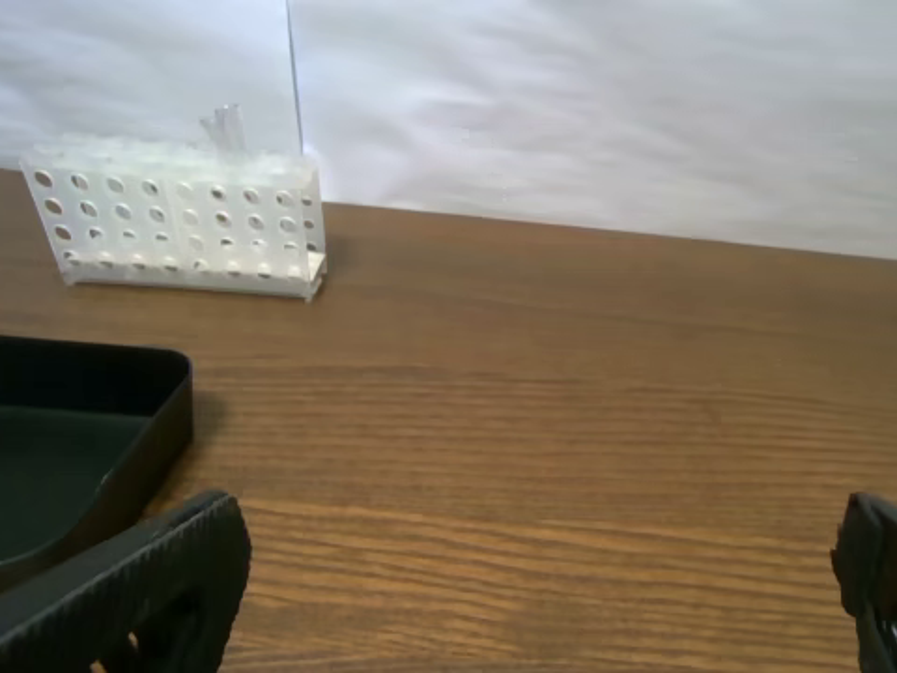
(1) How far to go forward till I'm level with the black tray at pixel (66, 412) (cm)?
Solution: 20.0 cm
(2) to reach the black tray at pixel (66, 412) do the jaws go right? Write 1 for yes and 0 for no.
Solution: 0
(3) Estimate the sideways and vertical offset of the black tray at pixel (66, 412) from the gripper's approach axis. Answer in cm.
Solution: left by 26.6 cm, down by 12.0 cm
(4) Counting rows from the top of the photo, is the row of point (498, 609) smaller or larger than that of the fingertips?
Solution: larger
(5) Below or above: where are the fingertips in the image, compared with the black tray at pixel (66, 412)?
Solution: below
